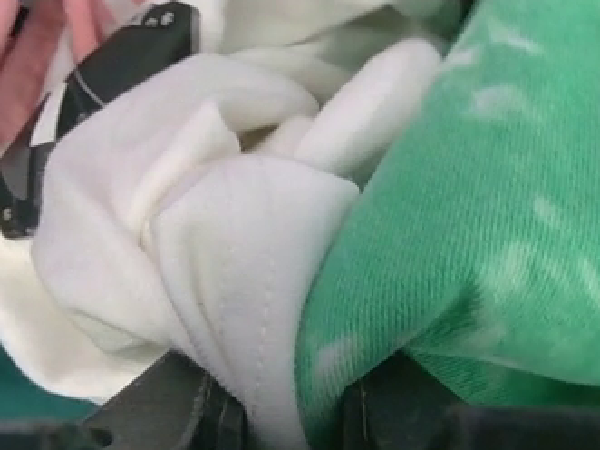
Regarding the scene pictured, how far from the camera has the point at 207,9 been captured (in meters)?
0.157

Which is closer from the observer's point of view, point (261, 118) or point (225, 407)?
point (225, 407)

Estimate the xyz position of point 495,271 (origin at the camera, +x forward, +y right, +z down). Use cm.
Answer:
(9.3, 2.6, 0.6)

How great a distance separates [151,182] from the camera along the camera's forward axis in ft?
0.371

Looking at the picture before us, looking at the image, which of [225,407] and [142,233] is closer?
[225,407]

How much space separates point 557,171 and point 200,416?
0.196 feet

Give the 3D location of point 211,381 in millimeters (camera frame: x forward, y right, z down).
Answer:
(95, -12, 21)

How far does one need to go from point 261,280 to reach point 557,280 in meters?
0.040

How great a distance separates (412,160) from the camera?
0.102m

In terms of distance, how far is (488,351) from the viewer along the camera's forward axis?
99mm

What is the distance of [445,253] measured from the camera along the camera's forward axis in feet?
0.306

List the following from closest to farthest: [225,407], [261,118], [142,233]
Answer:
[225,407] → [142,233] → [261,118]

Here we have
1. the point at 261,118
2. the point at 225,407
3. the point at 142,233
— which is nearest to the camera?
the point at 225,407

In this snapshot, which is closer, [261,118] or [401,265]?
[401,265]

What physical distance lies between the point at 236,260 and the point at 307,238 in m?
0.010

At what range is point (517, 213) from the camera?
9.7 centimetres

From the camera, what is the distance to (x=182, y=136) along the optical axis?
119mm

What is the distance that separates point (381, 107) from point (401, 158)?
0.071ft

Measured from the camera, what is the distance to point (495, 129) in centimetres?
10.2

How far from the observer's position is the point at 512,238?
95 millimetres

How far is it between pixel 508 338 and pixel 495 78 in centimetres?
3.9

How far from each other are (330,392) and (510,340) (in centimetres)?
2.6

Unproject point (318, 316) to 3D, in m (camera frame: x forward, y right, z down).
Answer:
(0.094, 0.002, 0.012)
